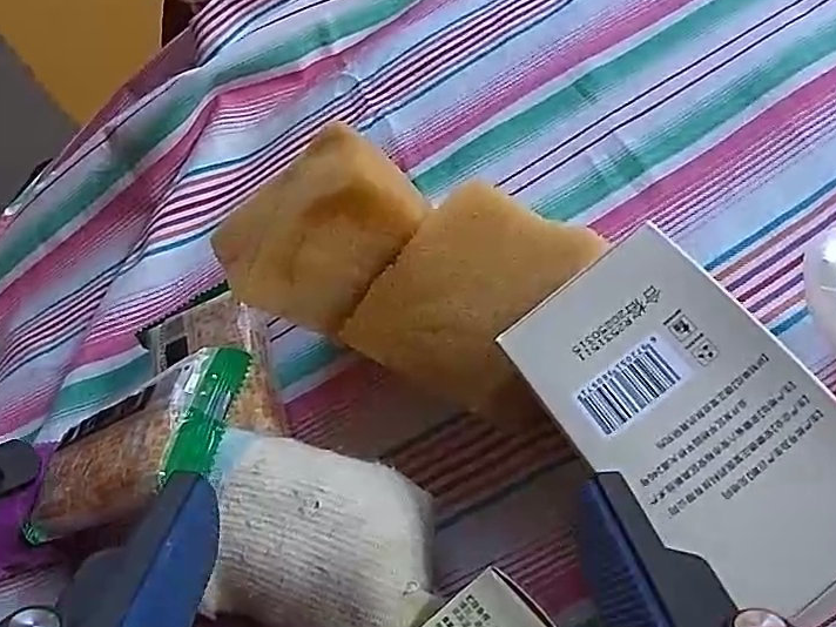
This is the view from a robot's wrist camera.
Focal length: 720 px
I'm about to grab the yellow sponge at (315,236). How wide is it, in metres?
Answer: 0.060 metres
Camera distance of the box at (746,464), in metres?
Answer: 0.130 metres
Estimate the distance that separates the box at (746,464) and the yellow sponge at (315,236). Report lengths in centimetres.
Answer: 13.4 centimetres
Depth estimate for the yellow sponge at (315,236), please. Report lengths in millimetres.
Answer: 211 millimetres
